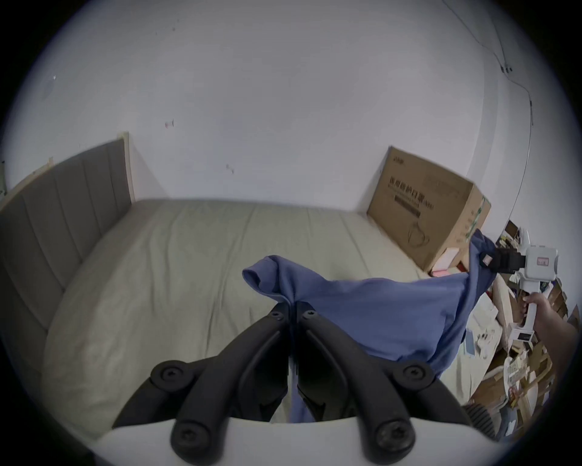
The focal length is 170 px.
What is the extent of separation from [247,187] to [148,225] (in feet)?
1.73

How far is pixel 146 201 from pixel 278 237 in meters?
0.77

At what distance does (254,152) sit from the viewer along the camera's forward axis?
0.78 meters

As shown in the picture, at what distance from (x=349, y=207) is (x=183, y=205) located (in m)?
0.99

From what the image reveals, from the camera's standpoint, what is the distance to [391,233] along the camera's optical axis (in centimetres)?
93.2

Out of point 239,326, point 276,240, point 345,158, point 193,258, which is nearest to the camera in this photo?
point 239,326

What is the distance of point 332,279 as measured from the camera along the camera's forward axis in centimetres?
54.3

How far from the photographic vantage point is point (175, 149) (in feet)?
2.15

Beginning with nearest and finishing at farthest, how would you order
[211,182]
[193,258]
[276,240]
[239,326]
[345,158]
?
[239,326]
[193,258]
[276,240]
[211,182]
[345,158]

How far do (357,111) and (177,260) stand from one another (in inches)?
42.78

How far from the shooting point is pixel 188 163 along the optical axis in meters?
0.72

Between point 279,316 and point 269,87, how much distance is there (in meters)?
0.90

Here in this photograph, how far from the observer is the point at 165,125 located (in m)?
0.57

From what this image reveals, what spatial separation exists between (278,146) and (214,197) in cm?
42.7

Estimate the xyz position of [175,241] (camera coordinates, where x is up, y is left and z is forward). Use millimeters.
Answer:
(-28, 415, 529)

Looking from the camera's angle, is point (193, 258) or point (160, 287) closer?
point (160, 287)

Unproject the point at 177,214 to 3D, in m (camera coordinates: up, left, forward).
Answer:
(0.089, 0.515, 0.672)

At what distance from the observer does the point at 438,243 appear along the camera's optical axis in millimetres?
623

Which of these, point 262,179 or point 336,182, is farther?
point 336,182

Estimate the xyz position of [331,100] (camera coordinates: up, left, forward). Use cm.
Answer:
(68.3, -20.4, 69.4)

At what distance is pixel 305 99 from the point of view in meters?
0.68

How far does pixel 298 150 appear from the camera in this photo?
0.82 metres

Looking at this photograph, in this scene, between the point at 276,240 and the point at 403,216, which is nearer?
the point at 276,240
